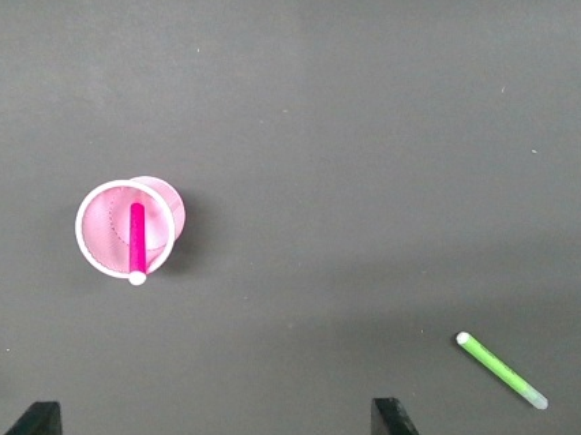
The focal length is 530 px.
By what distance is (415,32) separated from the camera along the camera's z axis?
0.556 m

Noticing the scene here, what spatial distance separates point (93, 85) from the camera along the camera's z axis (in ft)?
1.773

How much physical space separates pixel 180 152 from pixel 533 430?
518mm

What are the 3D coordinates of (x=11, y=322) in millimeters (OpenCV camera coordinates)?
(-315, 119, 570)

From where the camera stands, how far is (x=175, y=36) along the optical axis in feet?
1.771

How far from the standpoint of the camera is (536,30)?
56.4 centimetres

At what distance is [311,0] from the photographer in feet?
1.787

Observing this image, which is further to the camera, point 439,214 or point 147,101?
point 439,214

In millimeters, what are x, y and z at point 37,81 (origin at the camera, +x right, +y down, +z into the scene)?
(-264, -142, 536)

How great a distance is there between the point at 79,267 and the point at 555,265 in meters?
0.526

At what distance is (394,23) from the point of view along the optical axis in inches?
21.80

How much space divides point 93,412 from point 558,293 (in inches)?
21.52

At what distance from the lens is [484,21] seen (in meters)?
0.559

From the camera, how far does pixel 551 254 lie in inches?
23.63

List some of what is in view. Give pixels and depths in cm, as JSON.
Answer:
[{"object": "pink cup", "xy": [101, 231], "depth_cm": 51.1}, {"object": "pink marker", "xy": [137, 242], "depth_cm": 47.9}]

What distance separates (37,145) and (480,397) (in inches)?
22.46

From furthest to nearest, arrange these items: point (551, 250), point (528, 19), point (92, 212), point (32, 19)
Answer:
point (551, 250), point (528, 19), point (32, 19), point (92, 212)

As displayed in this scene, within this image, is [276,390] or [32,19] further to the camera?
[276,390]
